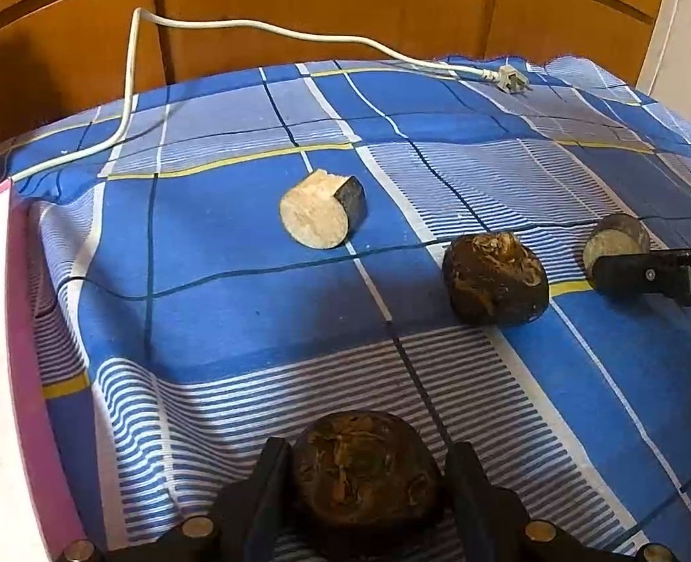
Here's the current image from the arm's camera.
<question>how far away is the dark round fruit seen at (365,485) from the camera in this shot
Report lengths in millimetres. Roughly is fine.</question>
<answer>92</answer>
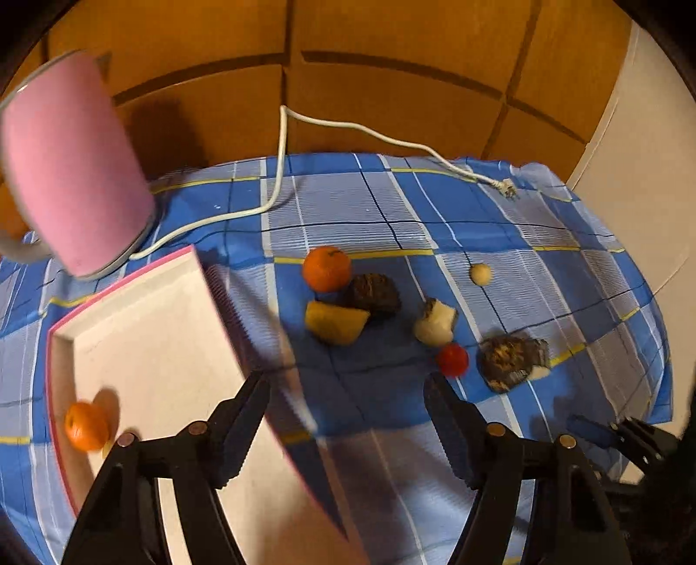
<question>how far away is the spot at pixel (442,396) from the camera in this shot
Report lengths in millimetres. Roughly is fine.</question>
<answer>86</answer>
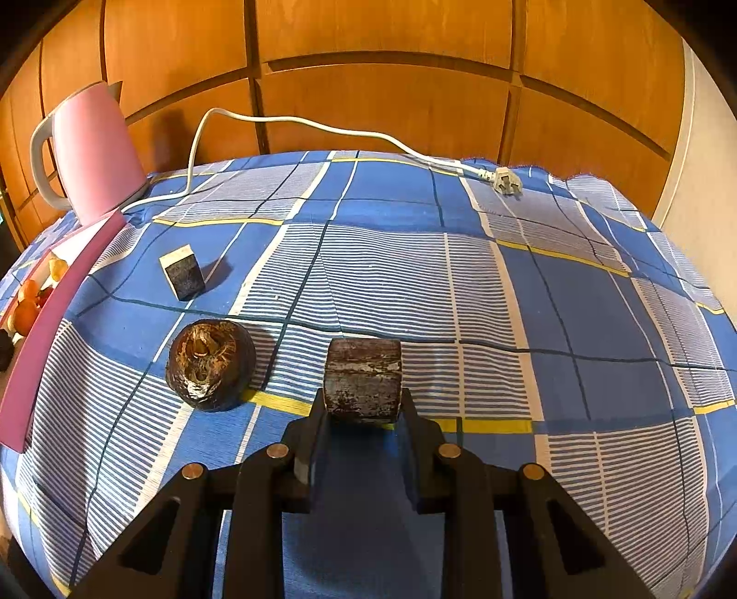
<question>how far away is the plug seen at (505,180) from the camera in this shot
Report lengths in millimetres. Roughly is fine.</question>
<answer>270</answer>
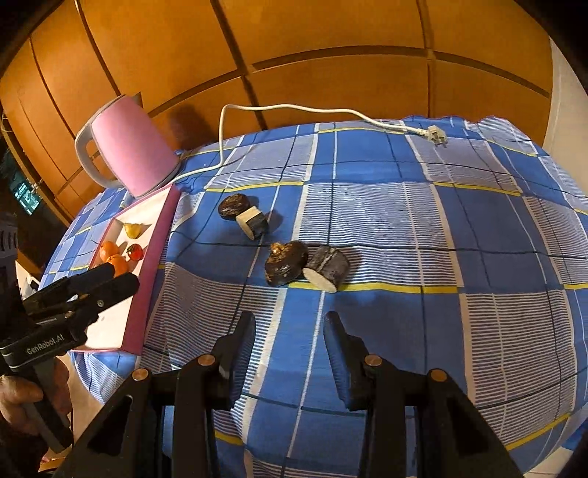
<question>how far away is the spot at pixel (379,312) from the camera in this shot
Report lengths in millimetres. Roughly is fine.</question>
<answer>176</answer>
